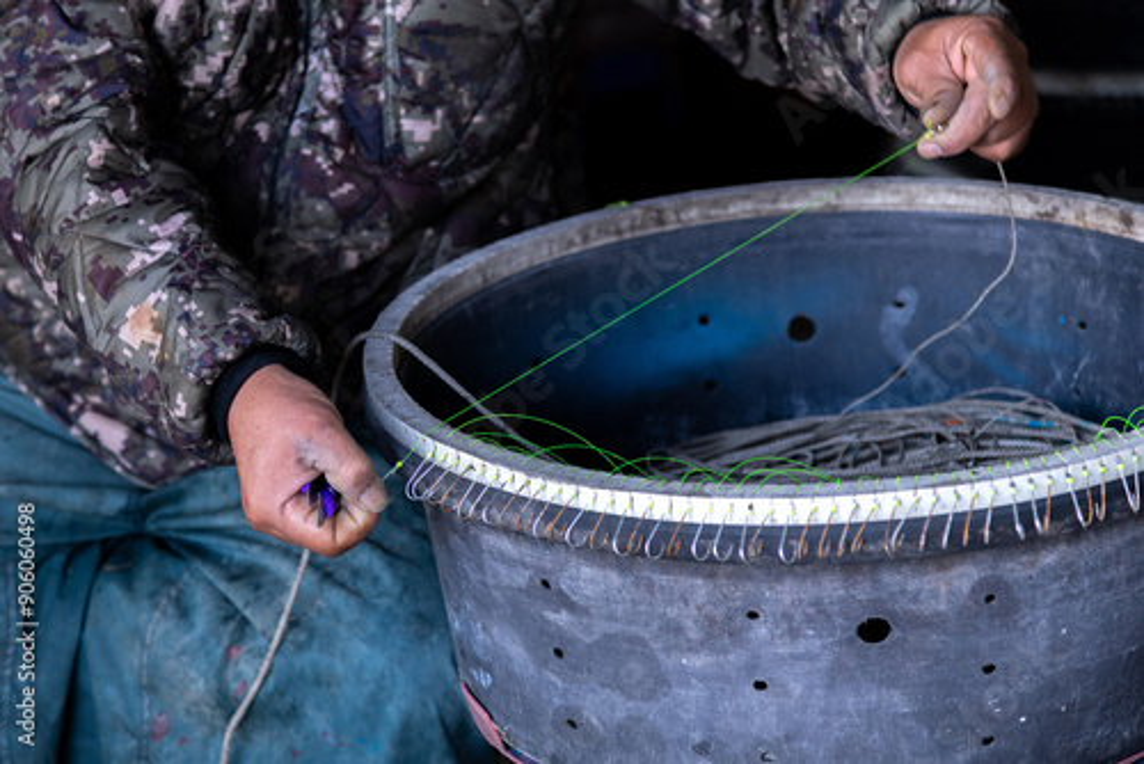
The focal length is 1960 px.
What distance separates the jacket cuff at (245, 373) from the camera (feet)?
~5.2 feet

